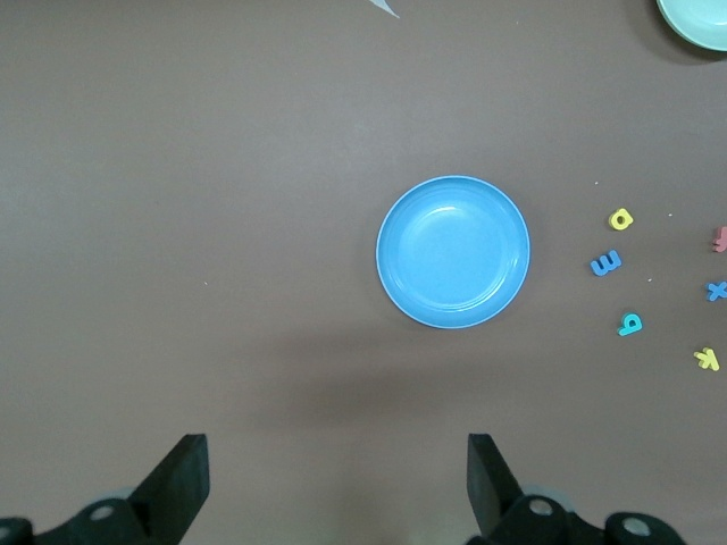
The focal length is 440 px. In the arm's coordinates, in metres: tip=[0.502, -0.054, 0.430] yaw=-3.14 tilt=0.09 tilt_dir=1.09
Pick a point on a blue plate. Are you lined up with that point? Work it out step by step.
Blue plate: at (453, 251)
Going straight down, the gripper lands at: (372, 270)
Offset right in the image ≈ 0.107 m
Offset up in the image ≈ 0.025 m
Image right, in the arm's axes = (cos(yaw), sin(yaw)) = (cos(-3.14), sin(-3.14)) = (-1.000, -0.002)
Image up, in the arm's axes = (-sin(yaw), cos(yaw)) = (0.002, -1.000)
Move = offset right · image right + offset up · image up = 0.107 · (-1.000, -0.002) + 0.025 · (0.002, -1.000) = (-0.107, -0.025) m
Goal = tip + move = (0.502, -0.054) + (-0.107, -0.025) = (0.395, -0.079) m
Length of the move = √((-0.107)² + (-0.025)²) = 0.110 m
Lined up (within 0.02 m)? 0.110 ≥ 0.02, so no
